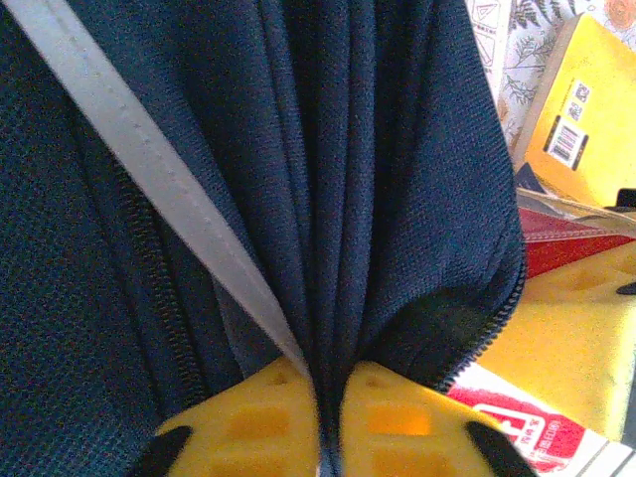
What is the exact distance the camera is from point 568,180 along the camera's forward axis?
1.054ft

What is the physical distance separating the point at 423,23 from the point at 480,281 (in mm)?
58

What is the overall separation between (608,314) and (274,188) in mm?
76

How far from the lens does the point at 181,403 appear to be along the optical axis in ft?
0.320

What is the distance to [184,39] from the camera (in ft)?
0.255

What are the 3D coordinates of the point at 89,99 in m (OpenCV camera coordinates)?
(-0.041, -0.025, 0.067)

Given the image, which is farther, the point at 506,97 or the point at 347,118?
the point at 506,97

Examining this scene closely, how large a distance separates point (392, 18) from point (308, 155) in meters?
0.037

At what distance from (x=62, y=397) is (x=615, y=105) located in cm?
42.4

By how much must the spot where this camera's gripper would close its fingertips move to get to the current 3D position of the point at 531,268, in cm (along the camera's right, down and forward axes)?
(6.0, -2.6, 1.9)

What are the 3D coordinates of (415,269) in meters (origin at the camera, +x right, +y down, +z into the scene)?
(0.020, 0.007, 0.083)

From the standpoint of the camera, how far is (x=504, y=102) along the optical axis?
1.046 ft

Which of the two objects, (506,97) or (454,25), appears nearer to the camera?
(454,25)

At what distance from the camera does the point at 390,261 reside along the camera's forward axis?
0.083 m

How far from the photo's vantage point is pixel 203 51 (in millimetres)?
77

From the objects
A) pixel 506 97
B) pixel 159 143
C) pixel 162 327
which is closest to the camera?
pixel 159 143

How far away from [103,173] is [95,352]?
0.041 m

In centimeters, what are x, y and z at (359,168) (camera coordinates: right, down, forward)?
(0.8, -1.4, 7.9)

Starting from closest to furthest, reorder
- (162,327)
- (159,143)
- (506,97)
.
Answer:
(159,143) → (162,327) → (506,97)

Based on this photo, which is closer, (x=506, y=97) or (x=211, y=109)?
(x=211, y=109)

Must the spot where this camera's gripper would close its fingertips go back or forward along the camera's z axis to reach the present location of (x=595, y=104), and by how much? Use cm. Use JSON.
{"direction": "forward", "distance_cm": 23.1}

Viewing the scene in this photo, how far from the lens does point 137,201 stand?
0.090 metres

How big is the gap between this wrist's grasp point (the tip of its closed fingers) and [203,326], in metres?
0.034

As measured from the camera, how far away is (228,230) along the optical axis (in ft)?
0.251

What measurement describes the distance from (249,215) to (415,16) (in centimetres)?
5.5

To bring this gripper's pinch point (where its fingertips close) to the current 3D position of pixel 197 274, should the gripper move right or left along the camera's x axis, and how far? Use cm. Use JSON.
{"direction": "left", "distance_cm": 3.2}

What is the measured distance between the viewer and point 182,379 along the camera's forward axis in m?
0.097
